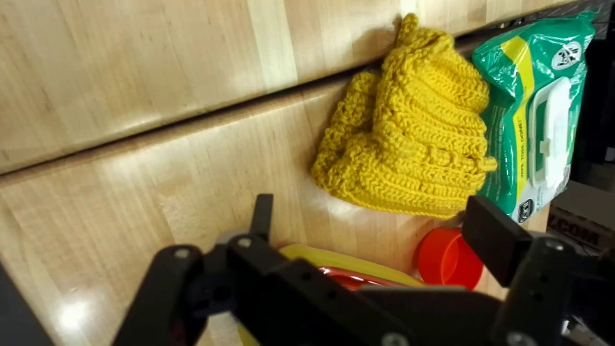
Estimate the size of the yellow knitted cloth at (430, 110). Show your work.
True size: about 15.5 cm
Endpoints: (375, 208), (461, 57)
Size in pixels = sqrt((461 - 375)^2 + (208 - 57)^2) = 174 px
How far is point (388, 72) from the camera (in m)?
0.267
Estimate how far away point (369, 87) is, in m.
0.284
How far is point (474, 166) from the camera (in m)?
0.322
